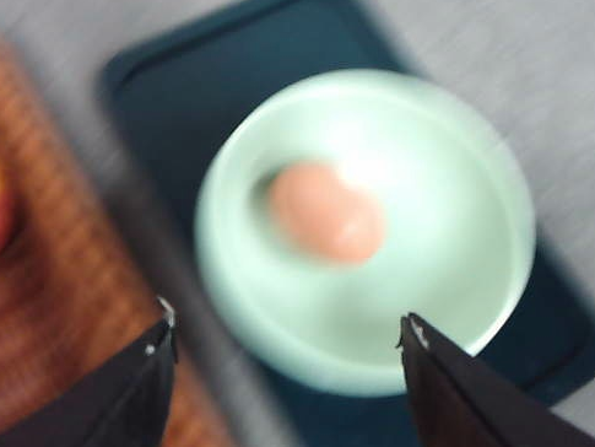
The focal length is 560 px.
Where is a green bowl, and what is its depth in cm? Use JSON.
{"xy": [453, 260], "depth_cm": 26.9}
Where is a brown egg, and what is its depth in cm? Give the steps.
Position in the image: (333, 217)
Opposite edges: (276, 177), (375, 250)
Span in the image = √((375 - 276)² + (250 - 177)²) = 123 px
True span ≈ 6.3 cm
Depth = focal length × true span / span in the image = 560 × 6.3 / 123 = 28.7 cm
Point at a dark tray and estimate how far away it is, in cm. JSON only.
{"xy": [179, 89], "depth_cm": 31.2}
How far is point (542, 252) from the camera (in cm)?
29.8
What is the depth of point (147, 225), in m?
0.287
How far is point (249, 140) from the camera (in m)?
0.254
